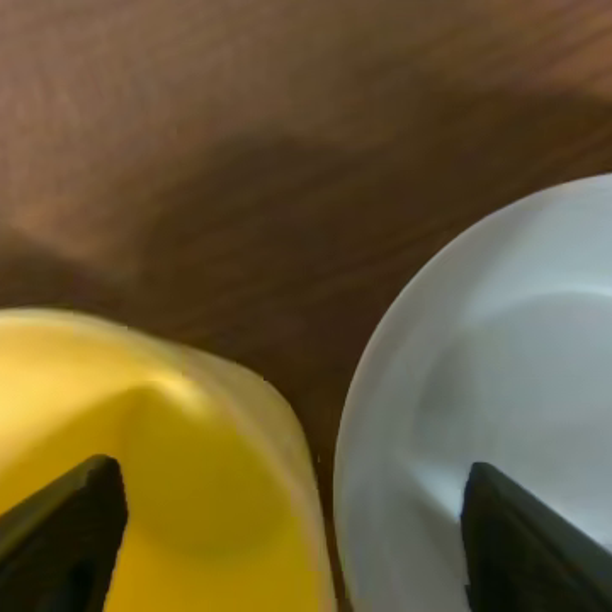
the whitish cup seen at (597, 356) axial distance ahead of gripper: 5.2 centimetres
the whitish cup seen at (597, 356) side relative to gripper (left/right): right
